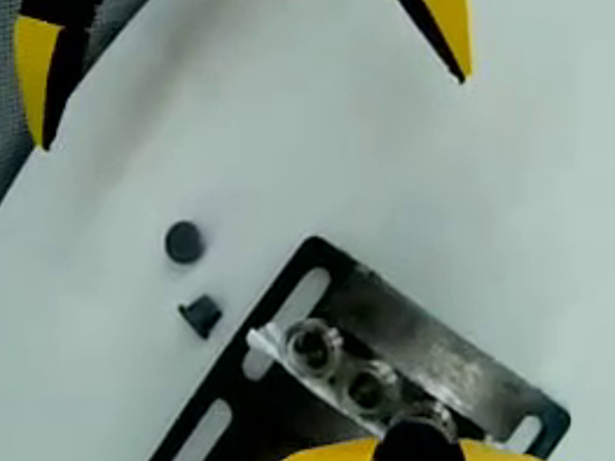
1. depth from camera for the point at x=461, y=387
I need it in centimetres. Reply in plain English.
About 15.2 centimetres.
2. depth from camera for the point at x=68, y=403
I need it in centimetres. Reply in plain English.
About 23.1 centimetres.
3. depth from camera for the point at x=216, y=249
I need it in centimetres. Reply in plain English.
About 22.8 centimetres.
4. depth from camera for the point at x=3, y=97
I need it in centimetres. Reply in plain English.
About 27.3 centimetres.
